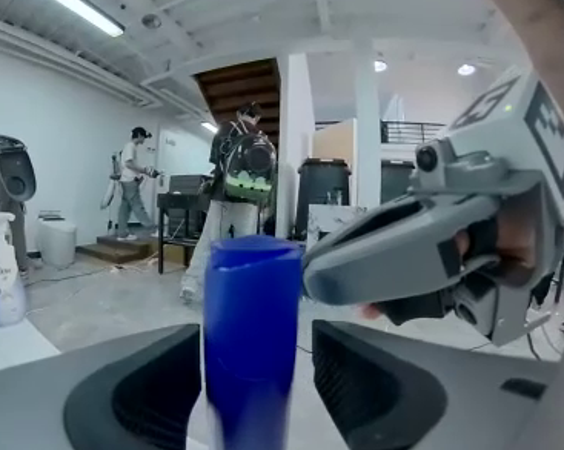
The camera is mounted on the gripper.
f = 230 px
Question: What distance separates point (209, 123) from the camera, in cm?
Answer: about 453.4 cm

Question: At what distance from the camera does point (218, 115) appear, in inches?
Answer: about 139.9 in

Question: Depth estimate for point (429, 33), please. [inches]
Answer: about 73.3 in

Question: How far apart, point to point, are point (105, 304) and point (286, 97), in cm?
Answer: about 274.7 cm

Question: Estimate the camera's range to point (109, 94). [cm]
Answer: about 273.3 cm

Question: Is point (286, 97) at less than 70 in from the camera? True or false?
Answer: false

